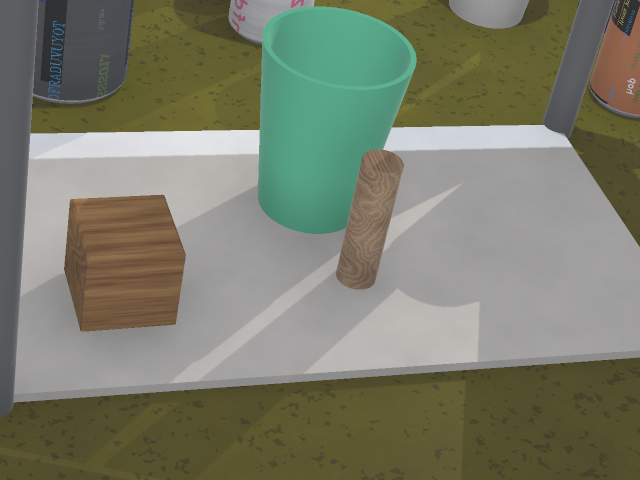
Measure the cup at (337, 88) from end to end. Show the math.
True size ≈ 11.9 cm
Edge pixels: (334, 231), (340, 8)
Size in the image = √((340 - 334)² + (231 - 8)²) = 223 px
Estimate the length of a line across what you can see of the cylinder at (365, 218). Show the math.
True size ≈ 2.1 cm
Edge pixels: (349, 214), (388, 224)
Size in the image = √((388 - 349)² + (224 - 214)²) = 40 px
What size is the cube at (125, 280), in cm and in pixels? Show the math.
True size ≈ 6.3 cm
Edge pixels: (121, 197), (128, 327)
Size in the image = √((128 - 121)² + (327 - 197)²) = 130 px
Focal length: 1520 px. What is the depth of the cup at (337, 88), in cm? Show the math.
Depth = focal length · true size / size in the image = 1520 · 11.9 / 223 = 81.1 cm
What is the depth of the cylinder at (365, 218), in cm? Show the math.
Depth = focal length · true size / size in the image = 1520 · 2.1 / 40 = 79.8 cm
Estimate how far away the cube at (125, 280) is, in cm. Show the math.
Depth = focal length · true size / size in the image = 1520 · 6.3 / 130 = 73.7 cm
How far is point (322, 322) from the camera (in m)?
0.765
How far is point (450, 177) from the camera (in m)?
0.886
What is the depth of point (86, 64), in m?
0.870
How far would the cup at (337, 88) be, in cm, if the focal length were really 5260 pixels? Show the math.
Depth = focal length · true size / size in the image = 5260 · 11.9 / 223 = 280.7 cm
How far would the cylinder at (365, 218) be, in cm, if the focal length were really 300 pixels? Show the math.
Depth = focal length · true size / size in the image = 300 · 2.1 / 40 = 15.8 cm
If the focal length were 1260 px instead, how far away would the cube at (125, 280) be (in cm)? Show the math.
Depth = focal length · true size / size in the image = 1260 · 6.3 / 130 = 61.1 cm
